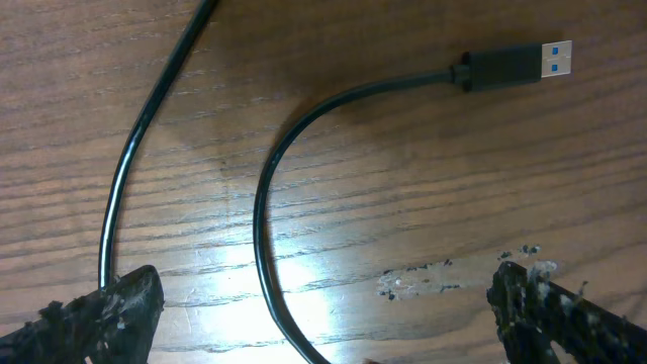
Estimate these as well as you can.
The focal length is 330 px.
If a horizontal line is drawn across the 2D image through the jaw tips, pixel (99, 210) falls above it.
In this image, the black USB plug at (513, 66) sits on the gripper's right.
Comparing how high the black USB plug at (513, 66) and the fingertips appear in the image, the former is higher.
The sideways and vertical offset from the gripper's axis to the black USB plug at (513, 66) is 7 cm to the right and 6 cm up.
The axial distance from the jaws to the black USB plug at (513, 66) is 6 cm.
